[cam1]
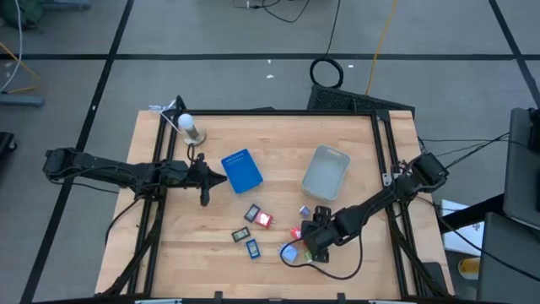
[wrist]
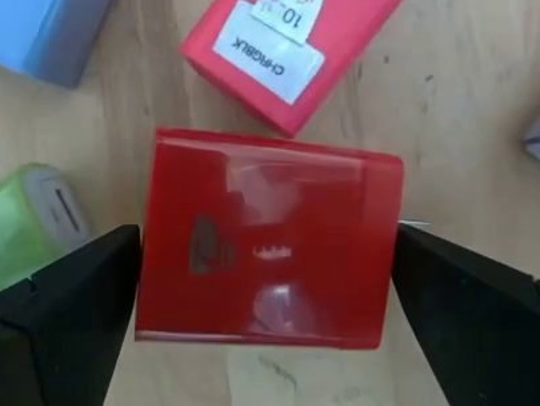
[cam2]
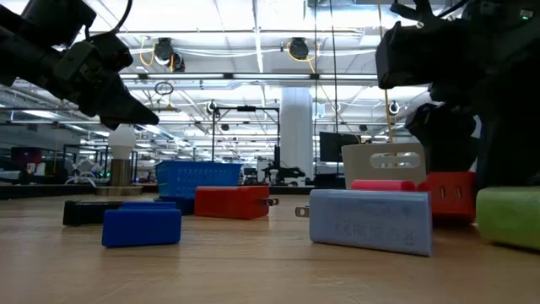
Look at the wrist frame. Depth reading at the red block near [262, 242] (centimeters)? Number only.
8.6
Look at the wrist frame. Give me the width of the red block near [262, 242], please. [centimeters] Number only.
5.1
